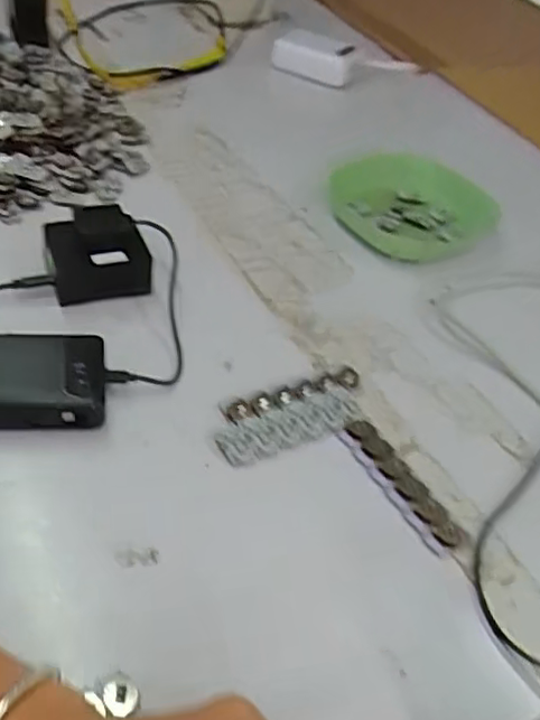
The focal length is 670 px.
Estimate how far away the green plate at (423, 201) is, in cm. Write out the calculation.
Edges: (333, 169), (477, 242)
Actual size ≈ 15.3 cm
Size in the image = √((477 - 333)² + (242 - 169)²) = 161 px
Depth = focal length · actual size / size in the image = 670 · 15.3 / 161 = 63.7 cm
